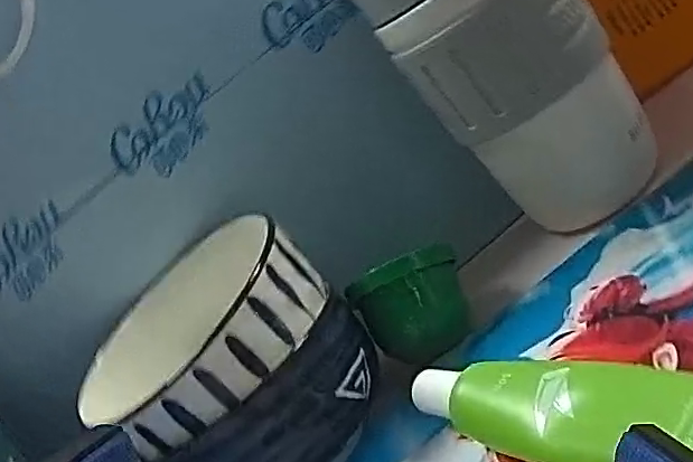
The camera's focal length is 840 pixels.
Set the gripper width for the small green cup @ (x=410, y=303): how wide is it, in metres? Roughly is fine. Approximately 0.04 metres.
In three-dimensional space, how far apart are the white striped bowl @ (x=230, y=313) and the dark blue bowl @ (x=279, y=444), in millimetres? Roughly 48 millimetres in a straight line.
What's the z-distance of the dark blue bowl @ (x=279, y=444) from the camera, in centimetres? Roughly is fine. I'd estimate 28 centimetres.
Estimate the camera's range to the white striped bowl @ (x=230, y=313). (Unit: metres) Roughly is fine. Maybe 0.27 metres.
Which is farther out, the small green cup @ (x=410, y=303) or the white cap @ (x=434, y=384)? The small green cup is more distant.
